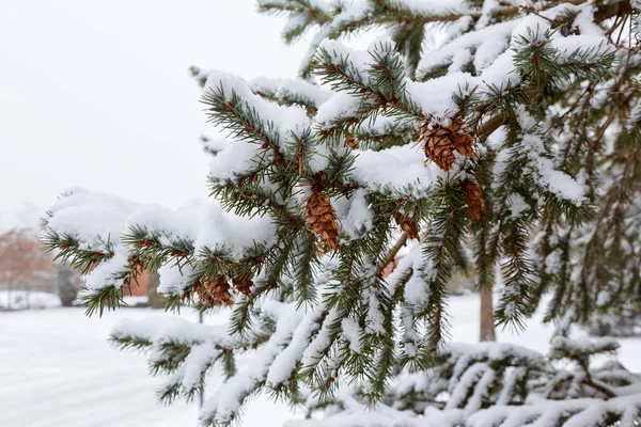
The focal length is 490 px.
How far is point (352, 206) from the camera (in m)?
0.584
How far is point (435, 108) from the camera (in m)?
0.539
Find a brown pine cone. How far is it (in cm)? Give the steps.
Location: (322, 218)
Edges: (312, 186), (333, 250)
Span in the image = √((333 - 312)² + (250 - 186)²) = 67 px
Physical span ≈ 7.2 cm
Depth = focal length · physical span / span in the image = 490 · 7.2 / 67 = 52.7 cm
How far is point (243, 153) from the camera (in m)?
0.531
